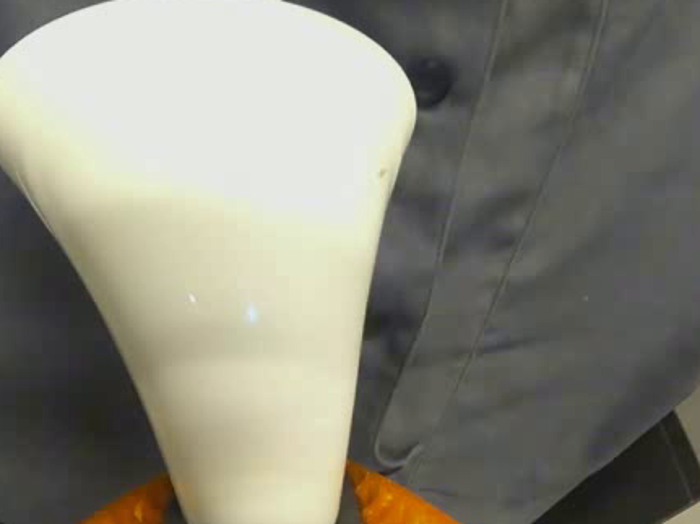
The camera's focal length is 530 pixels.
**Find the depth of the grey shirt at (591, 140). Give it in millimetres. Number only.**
175

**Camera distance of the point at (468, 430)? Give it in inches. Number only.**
10.4

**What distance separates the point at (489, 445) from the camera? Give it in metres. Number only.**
0.276

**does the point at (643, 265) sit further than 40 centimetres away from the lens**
no

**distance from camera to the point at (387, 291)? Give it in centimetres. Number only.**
19.4

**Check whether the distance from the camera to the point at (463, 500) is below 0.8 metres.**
yes

